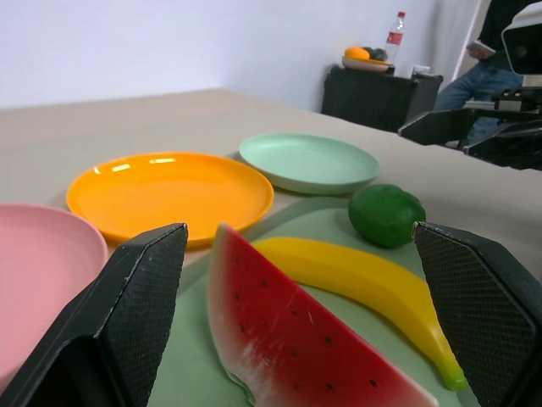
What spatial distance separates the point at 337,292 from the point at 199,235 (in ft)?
0.395

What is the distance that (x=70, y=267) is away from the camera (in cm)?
23.3

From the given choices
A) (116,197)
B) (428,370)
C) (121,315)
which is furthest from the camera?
(116,197)

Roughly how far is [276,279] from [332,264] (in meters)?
0.099

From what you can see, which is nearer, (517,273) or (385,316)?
(517,273)

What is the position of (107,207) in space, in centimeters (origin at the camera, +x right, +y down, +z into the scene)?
(-15.7, 0.3, 31.9)

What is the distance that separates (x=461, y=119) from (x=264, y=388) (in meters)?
0.239

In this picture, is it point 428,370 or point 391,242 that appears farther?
point 391,242

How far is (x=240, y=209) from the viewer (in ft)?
1.119

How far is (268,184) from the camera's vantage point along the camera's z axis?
360mm

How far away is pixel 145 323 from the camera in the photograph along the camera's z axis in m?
0.070

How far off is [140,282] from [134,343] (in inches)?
0.47

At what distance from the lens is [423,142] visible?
0.281 meters

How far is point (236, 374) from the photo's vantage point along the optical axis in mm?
163

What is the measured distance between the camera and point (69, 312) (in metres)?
0.061

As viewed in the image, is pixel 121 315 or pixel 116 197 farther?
pixel 116 197

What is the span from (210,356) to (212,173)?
0.845ft

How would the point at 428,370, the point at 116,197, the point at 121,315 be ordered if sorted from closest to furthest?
the point at 121,315 → the point at 428,370 → the point at 116,197

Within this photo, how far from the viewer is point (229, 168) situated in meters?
0.407

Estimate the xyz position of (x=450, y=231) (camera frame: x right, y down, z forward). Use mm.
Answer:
(46, 7, 86)

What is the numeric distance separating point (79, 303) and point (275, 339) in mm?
104

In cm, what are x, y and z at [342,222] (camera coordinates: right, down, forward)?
(7.2, 1.8, 34.2)

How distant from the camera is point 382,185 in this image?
0.311m
